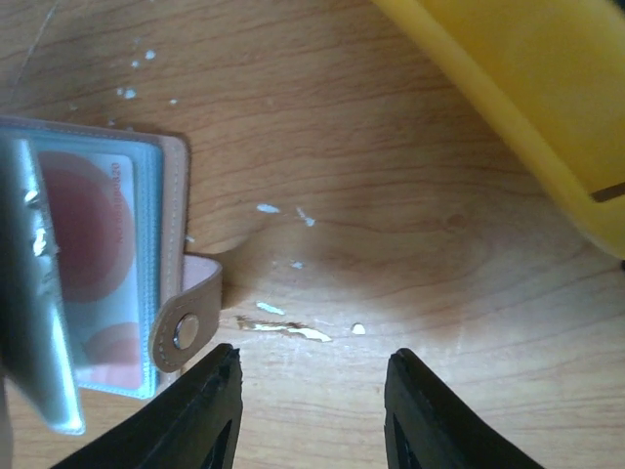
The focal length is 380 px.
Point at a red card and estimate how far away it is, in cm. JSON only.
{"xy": [99, 225], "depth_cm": 13.7}
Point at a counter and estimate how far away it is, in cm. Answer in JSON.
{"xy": [391, 195], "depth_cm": 11.8}
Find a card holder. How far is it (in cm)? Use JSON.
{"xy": [174, 187], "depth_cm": 13.3}
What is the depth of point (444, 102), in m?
0.108
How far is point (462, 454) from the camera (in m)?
0.051
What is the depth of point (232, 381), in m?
0.086
